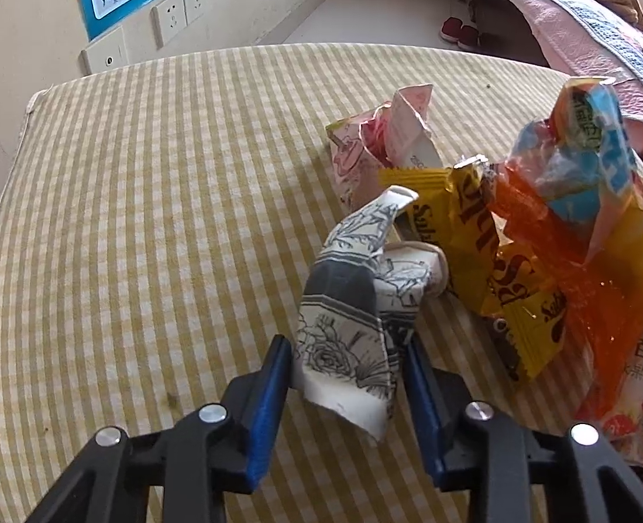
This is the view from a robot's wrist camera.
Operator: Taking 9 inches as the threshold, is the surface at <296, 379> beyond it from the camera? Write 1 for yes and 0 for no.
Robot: 0
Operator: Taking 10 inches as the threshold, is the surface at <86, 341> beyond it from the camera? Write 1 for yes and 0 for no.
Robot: 0
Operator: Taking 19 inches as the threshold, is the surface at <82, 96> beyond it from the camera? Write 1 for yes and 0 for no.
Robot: 0
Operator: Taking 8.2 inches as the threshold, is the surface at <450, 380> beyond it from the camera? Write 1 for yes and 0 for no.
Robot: 0
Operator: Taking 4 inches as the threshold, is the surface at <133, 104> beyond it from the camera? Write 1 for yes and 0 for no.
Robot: 1
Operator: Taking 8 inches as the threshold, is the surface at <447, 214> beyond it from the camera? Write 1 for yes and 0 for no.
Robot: 0
